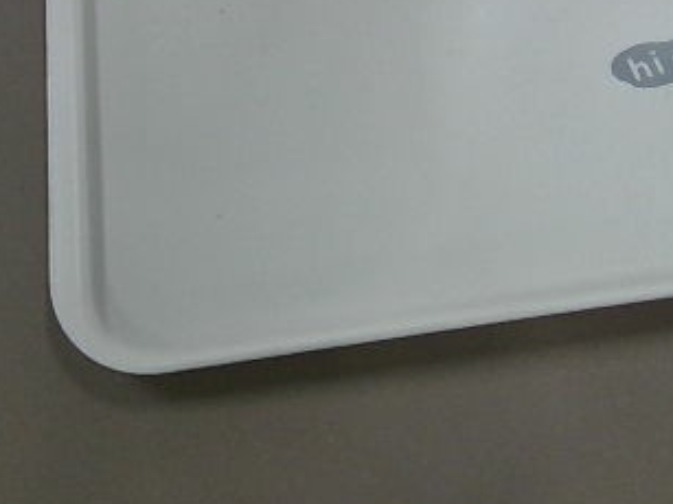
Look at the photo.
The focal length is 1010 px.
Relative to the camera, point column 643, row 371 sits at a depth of 303 mm.
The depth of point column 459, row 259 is 320 mm.
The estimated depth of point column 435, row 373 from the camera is 310 mm.
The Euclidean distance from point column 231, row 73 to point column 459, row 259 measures 104 mm.
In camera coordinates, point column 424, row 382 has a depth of 310 mm.
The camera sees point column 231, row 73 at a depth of 351 mm.
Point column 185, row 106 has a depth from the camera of 349 mm.
